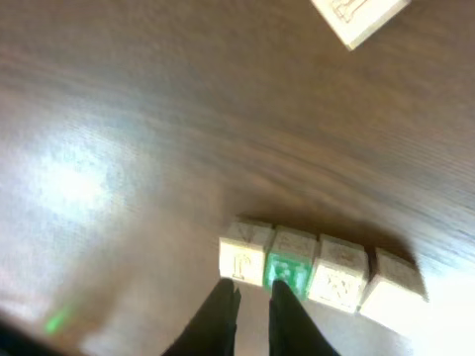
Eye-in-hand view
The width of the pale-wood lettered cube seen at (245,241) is 3.0 cm.
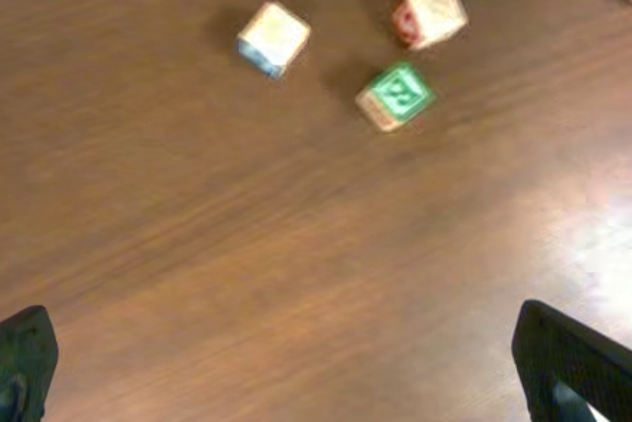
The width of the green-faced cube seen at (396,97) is 4.1 cm.
